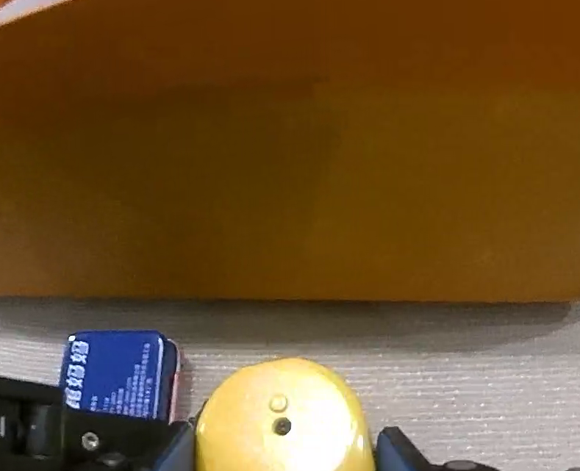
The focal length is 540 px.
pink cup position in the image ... Pink cup not visible.
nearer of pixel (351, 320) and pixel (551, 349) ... Pixel (551, 349).
